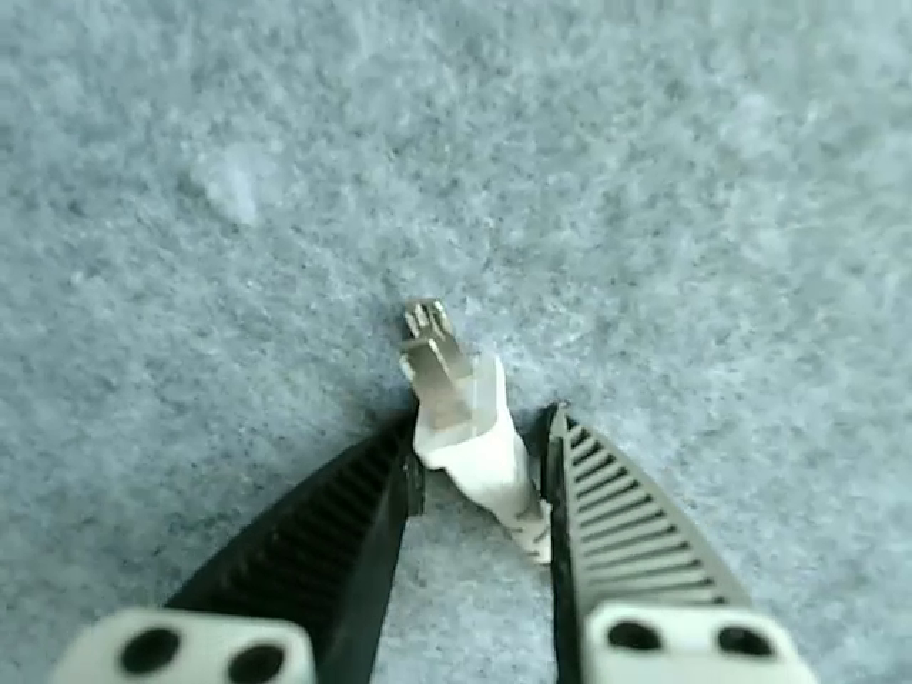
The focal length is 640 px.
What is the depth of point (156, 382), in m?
0.130
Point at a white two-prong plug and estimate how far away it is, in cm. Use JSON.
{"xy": [466, 438], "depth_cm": 10.1}
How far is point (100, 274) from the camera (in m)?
0.118
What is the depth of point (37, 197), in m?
0.111
